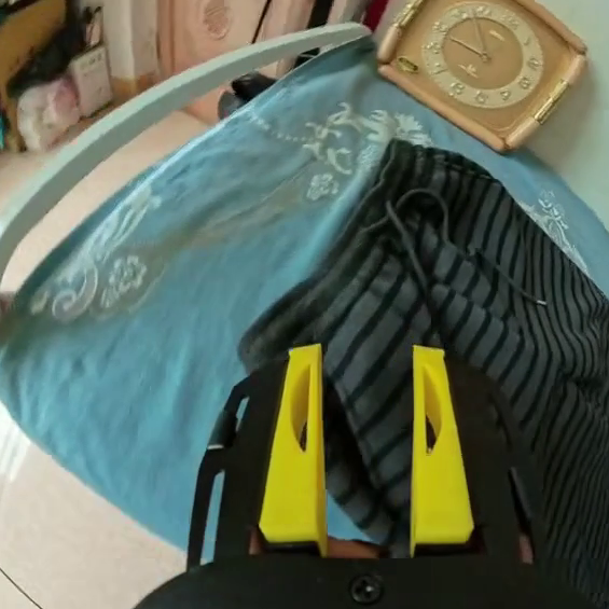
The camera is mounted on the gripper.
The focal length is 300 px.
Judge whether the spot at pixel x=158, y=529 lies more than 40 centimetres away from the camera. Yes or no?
no
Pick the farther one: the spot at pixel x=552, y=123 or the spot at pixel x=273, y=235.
the spot at pixel x=552, y=123
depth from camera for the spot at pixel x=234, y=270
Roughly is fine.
40 centimetres
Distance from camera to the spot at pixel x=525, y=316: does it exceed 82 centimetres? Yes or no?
no
